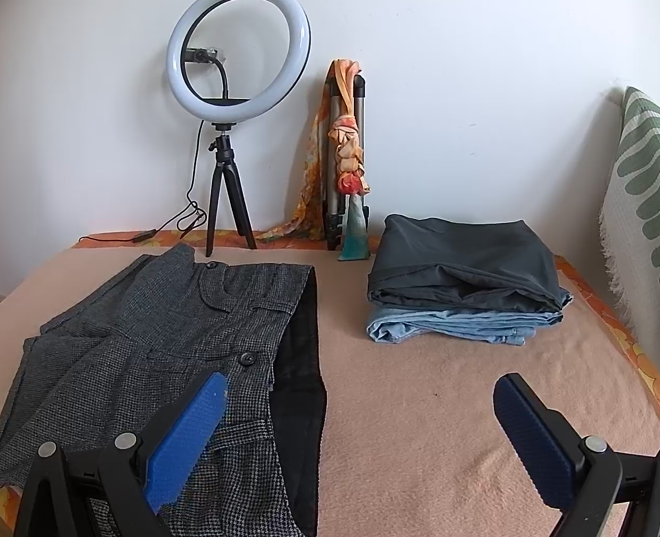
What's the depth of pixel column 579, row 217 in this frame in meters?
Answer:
about 0.532 metres
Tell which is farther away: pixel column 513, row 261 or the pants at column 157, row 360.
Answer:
pixel column 513, row 261
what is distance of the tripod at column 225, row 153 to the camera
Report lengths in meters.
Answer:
about 0.507 metres
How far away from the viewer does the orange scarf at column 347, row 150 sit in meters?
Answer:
about 0.474 metres
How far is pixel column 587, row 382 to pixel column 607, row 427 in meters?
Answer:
about 0.083 metres
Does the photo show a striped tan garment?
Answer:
no
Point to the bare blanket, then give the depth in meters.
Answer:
column 435, row 423, 0.267 metres
